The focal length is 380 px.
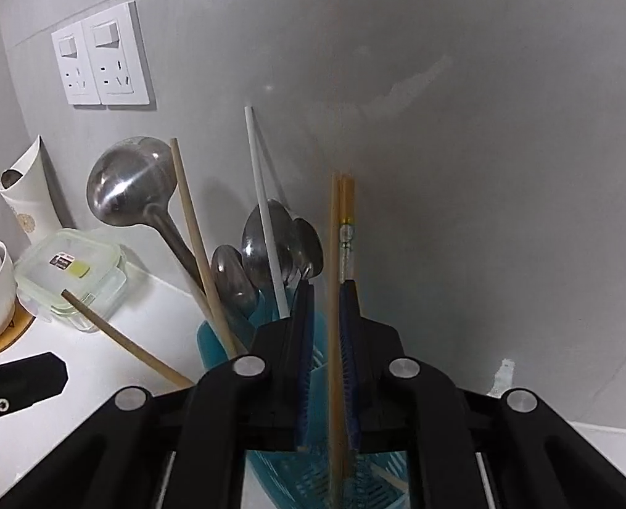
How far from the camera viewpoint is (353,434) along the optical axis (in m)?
0.075

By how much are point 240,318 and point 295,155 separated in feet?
0.365

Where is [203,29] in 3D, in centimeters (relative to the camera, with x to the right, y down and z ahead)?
(-7.2, -14.0, 20.3)

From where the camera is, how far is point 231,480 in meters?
0.056

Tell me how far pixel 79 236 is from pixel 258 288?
0.358 meters

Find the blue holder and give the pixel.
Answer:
[355,508]

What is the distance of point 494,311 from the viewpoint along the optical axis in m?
0.227

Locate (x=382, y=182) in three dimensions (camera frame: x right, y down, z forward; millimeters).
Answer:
(40, -40, 211)

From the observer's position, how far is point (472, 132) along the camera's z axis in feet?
0.542

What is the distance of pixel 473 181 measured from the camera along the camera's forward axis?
18.1 cm

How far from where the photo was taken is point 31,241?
0.502m

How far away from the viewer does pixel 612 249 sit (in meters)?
0.159

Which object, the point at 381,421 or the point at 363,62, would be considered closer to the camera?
the point at 381,421

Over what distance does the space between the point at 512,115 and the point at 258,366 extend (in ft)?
0.497

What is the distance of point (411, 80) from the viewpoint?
0.165 meters

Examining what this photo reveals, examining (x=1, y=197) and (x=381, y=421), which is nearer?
(x=381, y=421)

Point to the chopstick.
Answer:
[336,353]

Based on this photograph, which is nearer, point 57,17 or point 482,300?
point 482,300

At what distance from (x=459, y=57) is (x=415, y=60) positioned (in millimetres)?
22
